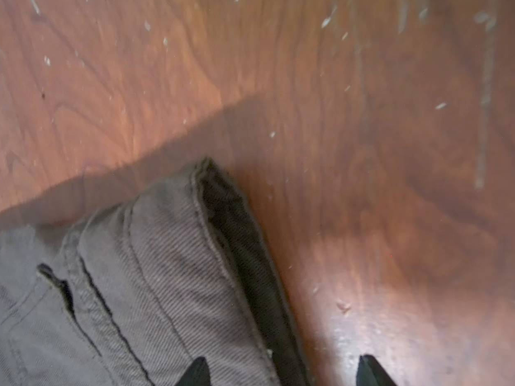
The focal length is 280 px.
**Question:** The cloth at pixel [58, 325], relative to the gripper: left side or right side?
**Answer:** left

**Question:** How far in the gripper's pointing direction does the cloth at pixel [58, 325] lie beyond the fingertips?
**Answer:** 63 mm

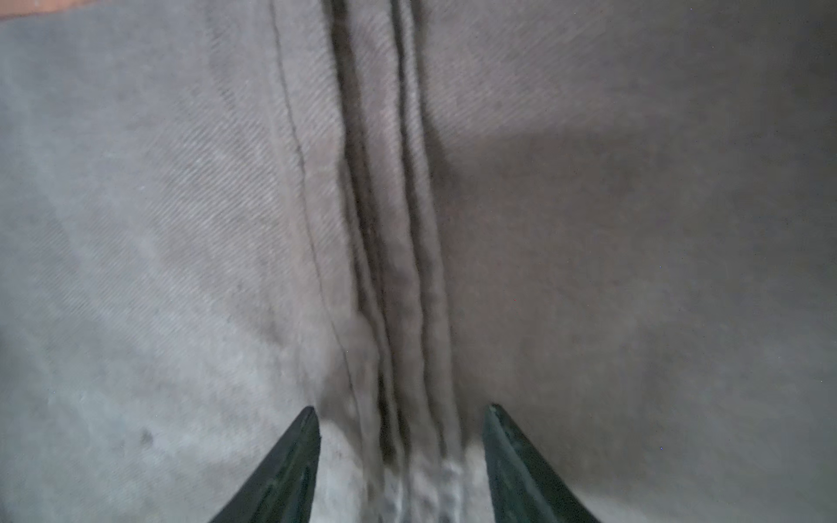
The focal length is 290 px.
**Question:** The cloth at pixel [277, 173], relative to the gripper: left side or right side?
**Answer:** left

**Question:** How far in the gripper's pointing direction does the cloth at pixel [277, 173] lie beyond the fingertips?
**Answer:** 25 mm

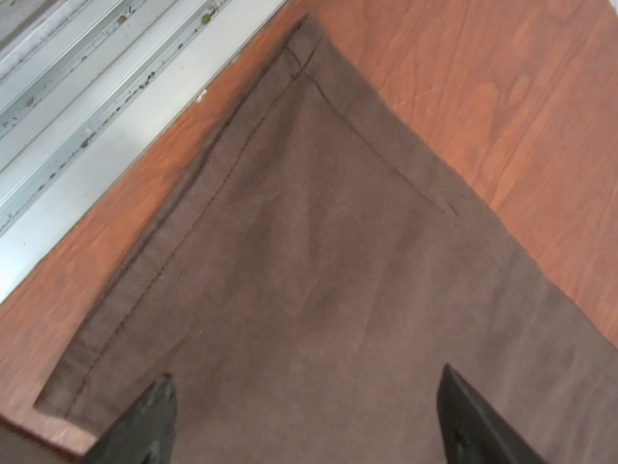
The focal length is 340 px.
**Question:** How far in the gripper's pointing direction does the cloth at pixel [322, 268] lie beyond the fingertips?
**Answer:** 90 mm

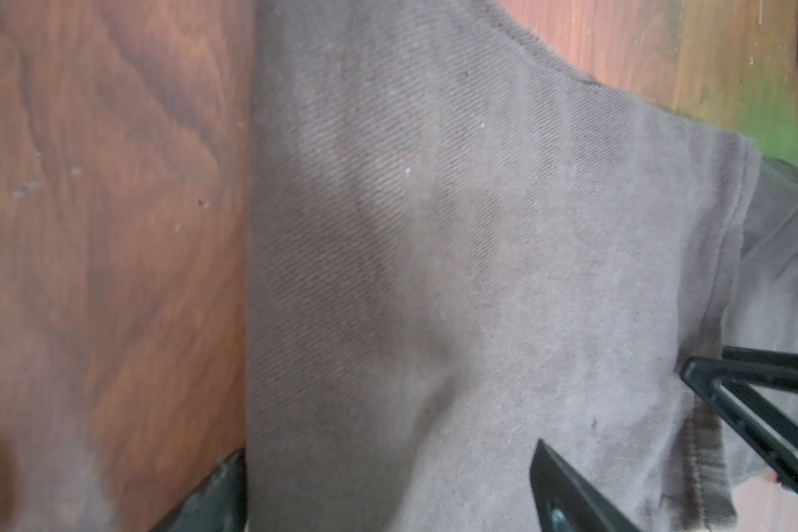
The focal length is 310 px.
**Question:** How far in the gripper's pointing direction does the cloth at pixel [498, 223] lie beyond the fingertips?
**Answer:** 50 mm

